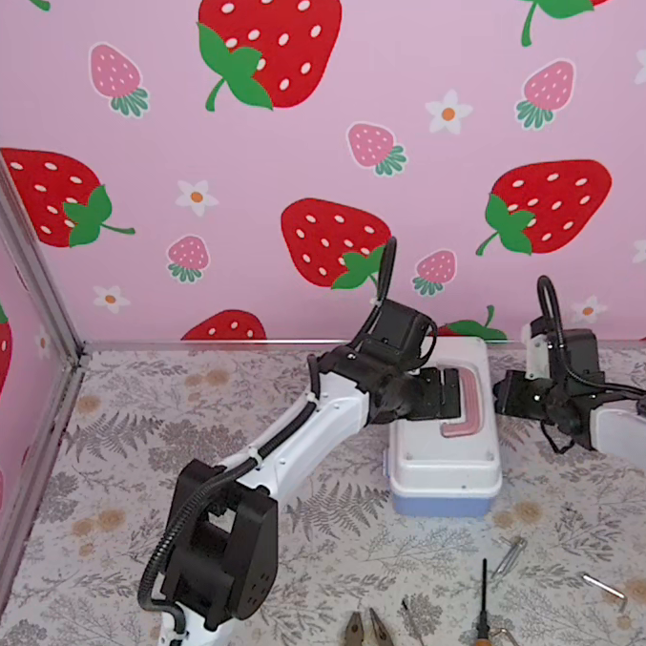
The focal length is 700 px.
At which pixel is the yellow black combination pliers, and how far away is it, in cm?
(355, 630), 90.2 cm
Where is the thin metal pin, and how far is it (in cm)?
(505, 632), 90.8 cm
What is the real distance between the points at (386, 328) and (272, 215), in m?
0.398
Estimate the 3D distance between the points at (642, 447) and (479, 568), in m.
0.335
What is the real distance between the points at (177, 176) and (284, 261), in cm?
21.0
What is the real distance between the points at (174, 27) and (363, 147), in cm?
28.6
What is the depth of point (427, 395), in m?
0.900
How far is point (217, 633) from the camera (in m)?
0.617
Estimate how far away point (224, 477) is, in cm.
61.4
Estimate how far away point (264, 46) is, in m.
0.883
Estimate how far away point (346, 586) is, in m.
0.953
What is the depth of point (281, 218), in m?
1.091
